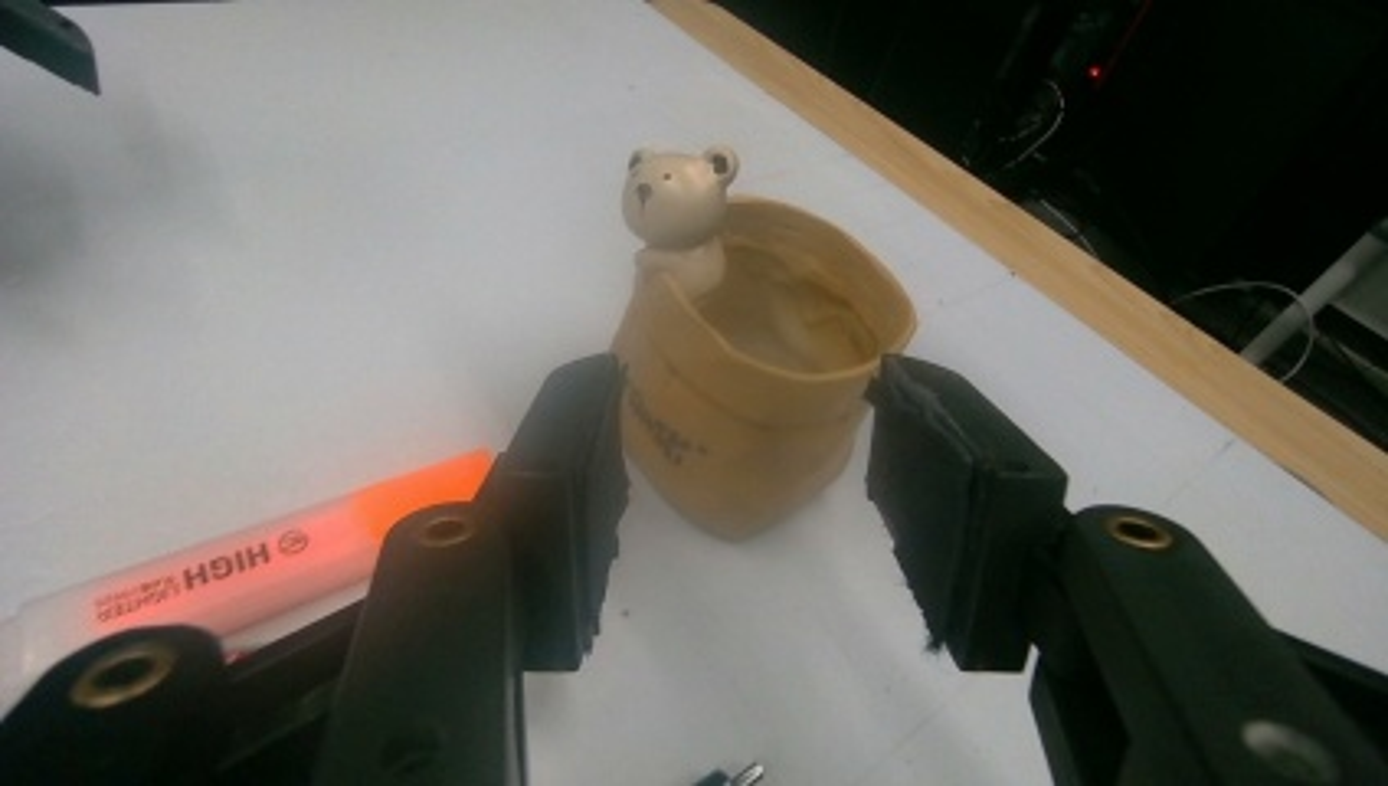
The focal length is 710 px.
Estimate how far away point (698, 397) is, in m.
0.188
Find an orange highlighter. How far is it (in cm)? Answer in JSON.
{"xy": [224, 584], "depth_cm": 17.6}
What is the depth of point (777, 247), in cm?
22.5
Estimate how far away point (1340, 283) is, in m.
1.218
